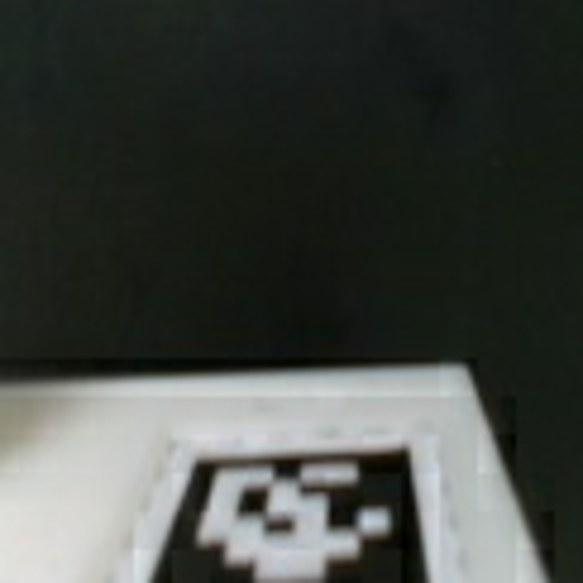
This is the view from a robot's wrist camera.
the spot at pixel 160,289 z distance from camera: 13.9cm
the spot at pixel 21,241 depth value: 13.9cm
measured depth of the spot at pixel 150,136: 13.6cm
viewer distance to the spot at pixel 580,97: 13.1cm
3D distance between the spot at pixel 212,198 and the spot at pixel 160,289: 1.3cm
